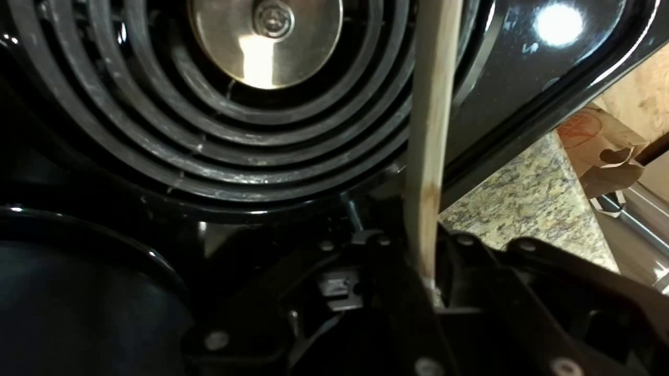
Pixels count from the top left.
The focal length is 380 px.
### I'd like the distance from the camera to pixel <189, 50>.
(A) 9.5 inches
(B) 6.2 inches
B

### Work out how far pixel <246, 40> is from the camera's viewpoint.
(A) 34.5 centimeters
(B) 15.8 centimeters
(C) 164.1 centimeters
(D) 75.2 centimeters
B

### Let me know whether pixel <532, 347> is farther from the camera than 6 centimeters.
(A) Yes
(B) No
A

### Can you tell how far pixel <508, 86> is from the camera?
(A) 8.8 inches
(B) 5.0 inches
A

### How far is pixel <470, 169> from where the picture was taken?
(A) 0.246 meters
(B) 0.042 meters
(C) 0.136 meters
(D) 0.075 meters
A

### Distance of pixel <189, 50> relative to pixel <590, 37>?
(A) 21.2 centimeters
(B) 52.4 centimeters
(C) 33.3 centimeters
A

